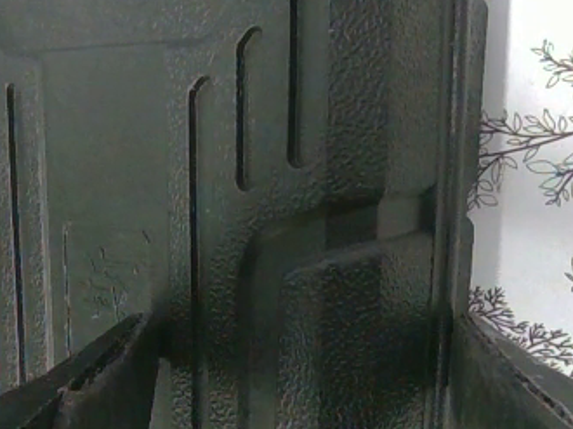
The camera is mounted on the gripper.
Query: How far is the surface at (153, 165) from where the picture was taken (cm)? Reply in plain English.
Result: Seen from the camera, the surface at (153, 165) lies at a depth of 14.3 cm.
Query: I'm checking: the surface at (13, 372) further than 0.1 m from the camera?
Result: yes
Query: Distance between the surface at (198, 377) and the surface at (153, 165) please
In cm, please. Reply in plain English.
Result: The distance from the surface at (198, 377) to the surface at (153, 165) is 4.5 cm.
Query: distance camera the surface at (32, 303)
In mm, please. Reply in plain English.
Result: The z-distance from the camera to the surface at (32, 303) is 172 mm.
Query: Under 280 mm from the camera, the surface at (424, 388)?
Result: yes
